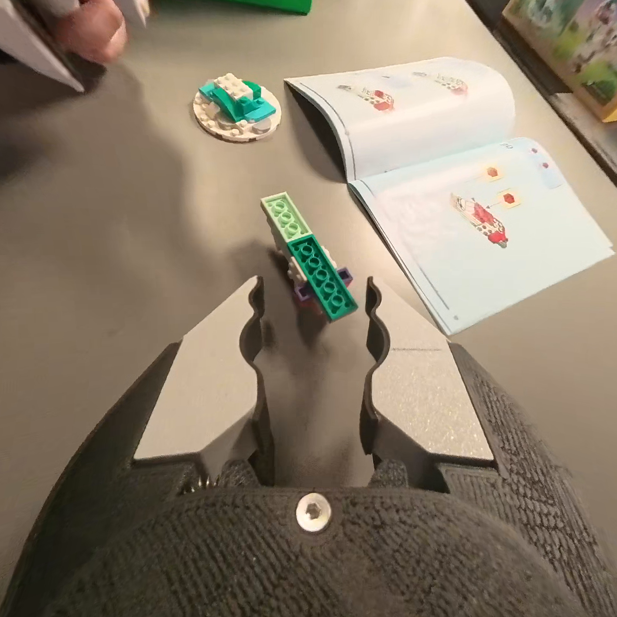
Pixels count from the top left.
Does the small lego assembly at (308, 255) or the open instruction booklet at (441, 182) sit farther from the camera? the open instruction booklet
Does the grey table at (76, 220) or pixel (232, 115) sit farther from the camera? pixel (232, 115)
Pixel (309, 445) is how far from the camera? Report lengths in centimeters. 14.4 cm
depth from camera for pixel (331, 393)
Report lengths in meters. 0.155 m
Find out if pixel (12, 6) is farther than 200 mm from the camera no
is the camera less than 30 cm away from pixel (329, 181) yes
